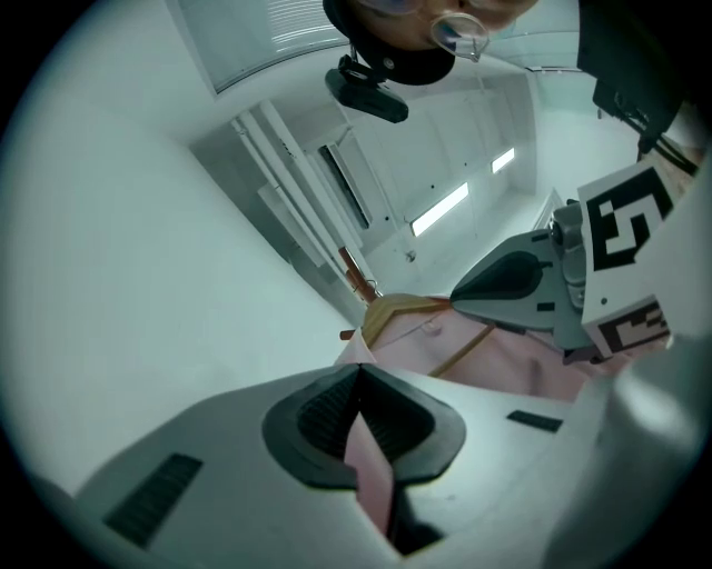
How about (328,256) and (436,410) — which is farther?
(328,256)

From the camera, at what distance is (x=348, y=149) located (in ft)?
3.500

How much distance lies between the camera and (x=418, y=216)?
5.538 ft

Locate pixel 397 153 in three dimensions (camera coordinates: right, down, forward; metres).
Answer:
(0.362, -1.168, 1.254)

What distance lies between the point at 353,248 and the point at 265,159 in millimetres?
886

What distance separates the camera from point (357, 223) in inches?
54.07

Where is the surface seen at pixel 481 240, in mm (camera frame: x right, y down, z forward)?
(1992, -709, 2298)

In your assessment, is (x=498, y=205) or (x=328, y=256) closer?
(x=328, y=256)

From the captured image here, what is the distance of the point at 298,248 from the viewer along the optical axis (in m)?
1.219

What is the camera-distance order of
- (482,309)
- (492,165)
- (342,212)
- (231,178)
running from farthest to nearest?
(492,165) → (342,212) → (231,178) → (482,309)

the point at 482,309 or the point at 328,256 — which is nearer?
the point at 482,309

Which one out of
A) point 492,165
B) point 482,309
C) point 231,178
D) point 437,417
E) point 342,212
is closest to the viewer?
point 437,417

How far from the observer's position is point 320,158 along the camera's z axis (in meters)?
0.911

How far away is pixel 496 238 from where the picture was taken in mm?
2178

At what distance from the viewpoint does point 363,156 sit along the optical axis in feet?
3.761

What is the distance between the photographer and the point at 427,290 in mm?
2373

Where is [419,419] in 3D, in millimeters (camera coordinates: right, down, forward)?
(28, 60, 60)

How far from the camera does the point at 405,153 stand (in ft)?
4.191

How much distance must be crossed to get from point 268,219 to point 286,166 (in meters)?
0.357

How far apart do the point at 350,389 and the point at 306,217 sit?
3.623ft

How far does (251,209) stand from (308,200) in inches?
14.10

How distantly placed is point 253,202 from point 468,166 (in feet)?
7.857

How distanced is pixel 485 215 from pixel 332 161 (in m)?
2.643
